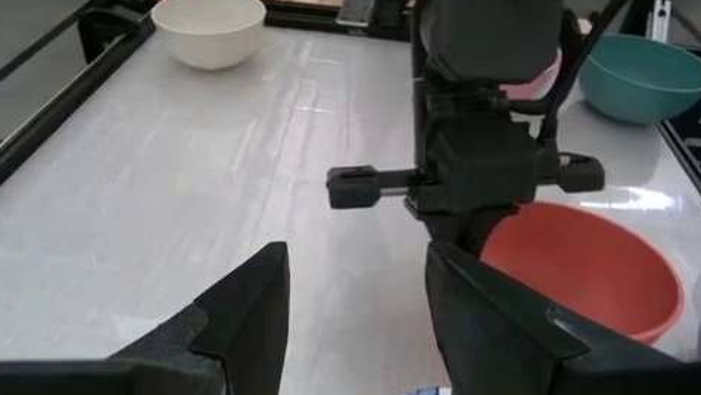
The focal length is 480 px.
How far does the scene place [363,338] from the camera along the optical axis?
373 mm

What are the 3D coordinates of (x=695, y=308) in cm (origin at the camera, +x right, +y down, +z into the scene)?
(29.0, 9.4, 42.5)

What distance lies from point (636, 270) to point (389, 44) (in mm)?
503

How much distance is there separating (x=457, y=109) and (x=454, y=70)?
2.21 inches

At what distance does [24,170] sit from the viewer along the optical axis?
0.468m

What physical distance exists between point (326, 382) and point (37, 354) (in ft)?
0.694

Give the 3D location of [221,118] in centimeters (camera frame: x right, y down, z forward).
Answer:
(-15.7, -9.5, 56.4)

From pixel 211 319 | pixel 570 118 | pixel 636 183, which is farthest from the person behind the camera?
pixel 570 118

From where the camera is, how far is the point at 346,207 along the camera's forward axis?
1.027ft

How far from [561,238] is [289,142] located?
0.300 meters

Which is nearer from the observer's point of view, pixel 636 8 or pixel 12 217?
pixel 12 217

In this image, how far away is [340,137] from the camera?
554mm

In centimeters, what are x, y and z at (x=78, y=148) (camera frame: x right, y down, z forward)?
(-30.0, -5.4, 50.0)

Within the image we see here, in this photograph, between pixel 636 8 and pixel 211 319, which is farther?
pixel 636 8

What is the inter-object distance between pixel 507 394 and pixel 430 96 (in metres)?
0.242

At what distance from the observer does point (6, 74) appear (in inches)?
81.54

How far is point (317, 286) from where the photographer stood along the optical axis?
1.327 ft

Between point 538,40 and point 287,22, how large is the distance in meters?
0.598

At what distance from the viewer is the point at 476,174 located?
261 millimetres

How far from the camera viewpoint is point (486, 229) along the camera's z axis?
301 mm

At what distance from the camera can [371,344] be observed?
371 mm

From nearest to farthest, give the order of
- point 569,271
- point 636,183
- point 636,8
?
point 569,271
point 636,183
point 636,8

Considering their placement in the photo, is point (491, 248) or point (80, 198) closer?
point (491, 248)
